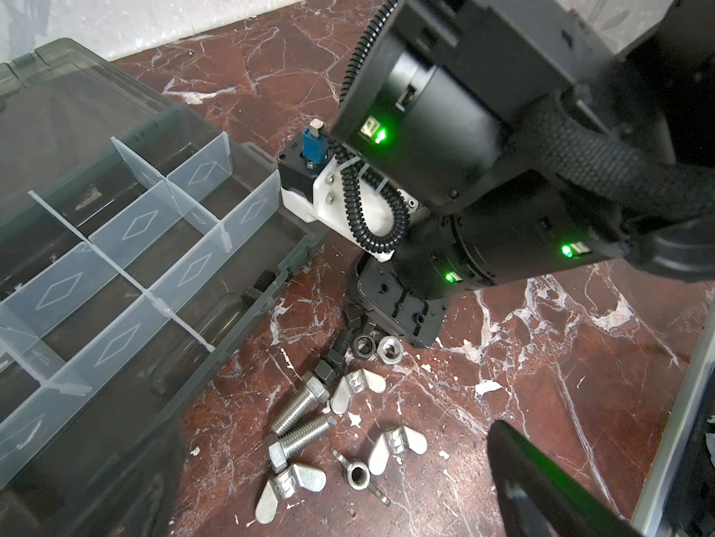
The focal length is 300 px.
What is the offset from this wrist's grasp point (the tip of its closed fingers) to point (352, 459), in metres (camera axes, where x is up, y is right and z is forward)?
(-0.095, 0.002, 0.152)

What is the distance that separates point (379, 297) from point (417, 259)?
3.2 centimetres

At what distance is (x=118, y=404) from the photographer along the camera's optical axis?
0.222 m

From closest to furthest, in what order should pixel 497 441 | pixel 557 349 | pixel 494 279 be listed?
pixel 497 441
pixel 494 279
pixel 557 349

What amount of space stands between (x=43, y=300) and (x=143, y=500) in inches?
8.74

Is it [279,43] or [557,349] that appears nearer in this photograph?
[557,349]

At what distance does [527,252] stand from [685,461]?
34.7 cm

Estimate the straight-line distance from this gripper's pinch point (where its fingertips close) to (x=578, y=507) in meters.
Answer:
0.060

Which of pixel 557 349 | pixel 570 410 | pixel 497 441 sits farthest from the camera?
pixel 557 349

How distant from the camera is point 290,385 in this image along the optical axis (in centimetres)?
25.8

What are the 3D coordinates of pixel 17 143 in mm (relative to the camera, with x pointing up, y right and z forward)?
(119, -349, 286)

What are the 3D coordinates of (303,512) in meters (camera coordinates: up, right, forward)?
(-0.172, -0.041, 0.226)

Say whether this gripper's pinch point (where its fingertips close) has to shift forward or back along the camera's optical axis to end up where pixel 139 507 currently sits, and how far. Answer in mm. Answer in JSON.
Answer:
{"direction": "back", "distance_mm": 21}

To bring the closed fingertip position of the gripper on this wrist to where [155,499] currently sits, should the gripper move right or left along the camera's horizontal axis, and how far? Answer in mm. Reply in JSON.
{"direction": "left", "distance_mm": 48}

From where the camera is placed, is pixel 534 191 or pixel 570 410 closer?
pixel 534 191

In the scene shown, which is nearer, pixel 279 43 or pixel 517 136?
pixel 517 136

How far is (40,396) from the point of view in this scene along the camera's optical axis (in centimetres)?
17.1

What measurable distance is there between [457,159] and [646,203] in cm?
5.2

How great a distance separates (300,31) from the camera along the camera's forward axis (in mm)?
456

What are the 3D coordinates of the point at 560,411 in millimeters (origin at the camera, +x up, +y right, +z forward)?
(-129, 195, 304)

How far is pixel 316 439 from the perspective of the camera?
23.7 centimetres

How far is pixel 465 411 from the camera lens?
0.931 ft

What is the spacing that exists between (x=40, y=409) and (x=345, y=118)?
24.5 cm

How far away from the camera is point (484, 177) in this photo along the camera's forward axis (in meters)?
0.110

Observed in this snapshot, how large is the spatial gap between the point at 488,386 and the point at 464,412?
3.5 centimetres

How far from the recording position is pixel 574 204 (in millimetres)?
111

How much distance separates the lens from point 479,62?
3.50 inches
